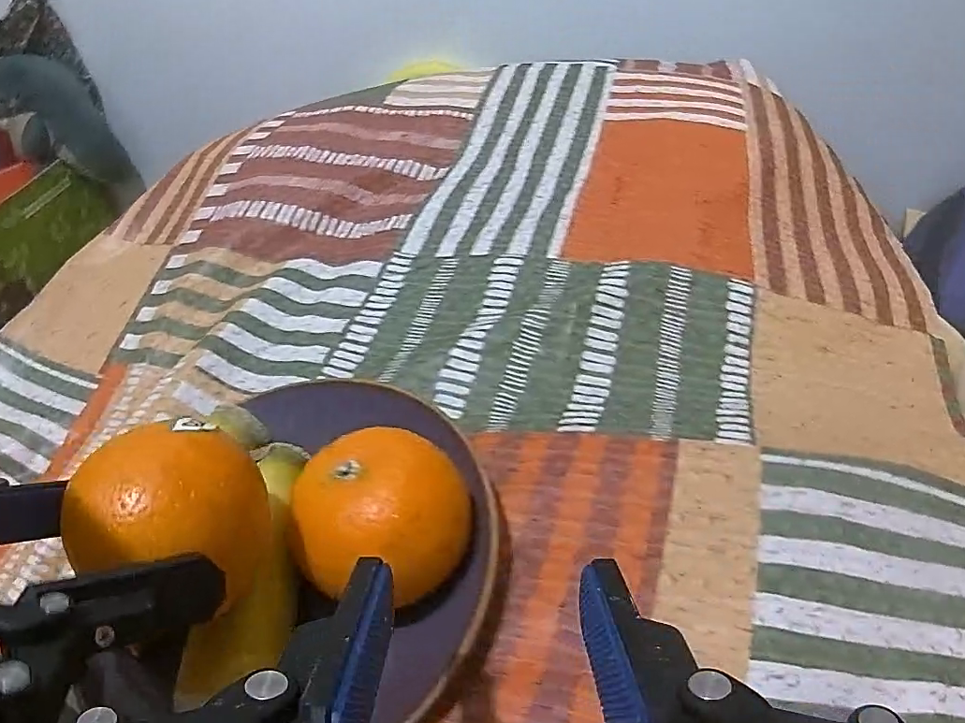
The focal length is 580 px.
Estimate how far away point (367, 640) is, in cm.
9.2
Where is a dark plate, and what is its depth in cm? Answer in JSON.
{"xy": [439, 629], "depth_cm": 17.9}
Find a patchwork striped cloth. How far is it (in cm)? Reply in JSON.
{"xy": [698, 371], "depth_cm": 27.8}
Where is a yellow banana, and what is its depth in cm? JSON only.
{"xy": [246, 637], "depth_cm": 16.8}
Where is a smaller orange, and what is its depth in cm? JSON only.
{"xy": [382, 489], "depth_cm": 17.8}
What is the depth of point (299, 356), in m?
0.32
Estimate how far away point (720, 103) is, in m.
0.40
